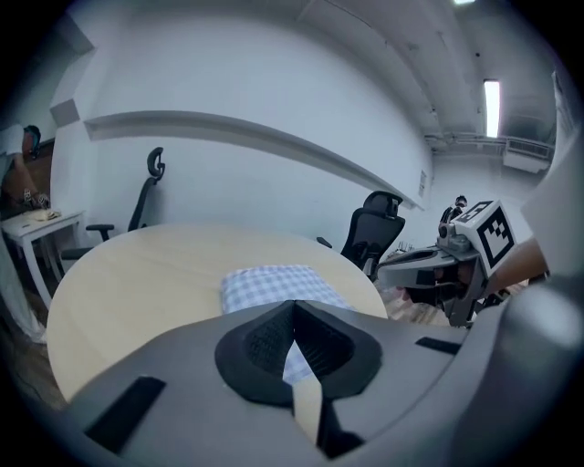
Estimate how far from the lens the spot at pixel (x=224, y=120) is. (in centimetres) Maybe 82.5 cm.
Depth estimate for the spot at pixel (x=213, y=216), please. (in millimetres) That's 1054 mm.
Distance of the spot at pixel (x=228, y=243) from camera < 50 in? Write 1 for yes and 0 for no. 1
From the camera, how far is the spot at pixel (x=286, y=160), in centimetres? Looks like 118.6 cm.
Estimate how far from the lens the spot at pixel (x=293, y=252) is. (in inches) 21.9 in from the camera.
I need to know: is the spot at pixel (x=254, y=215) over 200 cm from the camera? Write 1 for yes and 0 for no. 0
